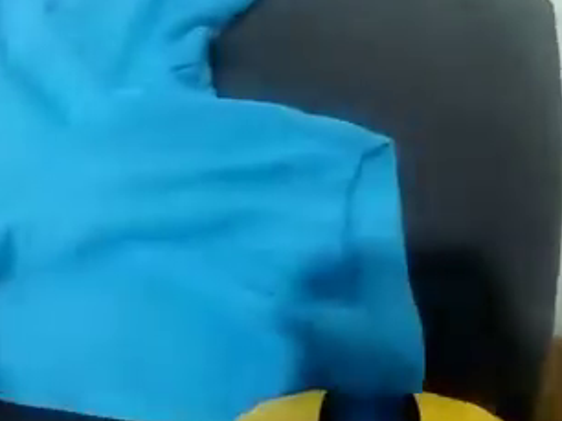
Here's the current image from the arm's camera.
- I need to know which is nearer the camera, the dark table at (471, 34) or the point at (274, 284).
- Looks like the point at (274, 284).
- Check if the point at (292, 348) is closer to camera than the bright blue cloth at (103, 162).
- yes
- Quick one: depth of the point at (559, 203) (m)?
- Roughly 0.174 meters.
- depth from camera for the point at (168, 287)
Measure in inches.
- It's about 5.2 inches away.
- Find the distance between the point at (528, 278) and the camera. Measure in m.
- About 0.149 meters.
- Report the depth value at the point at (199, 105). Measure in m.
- I'd say 0.164 meters.
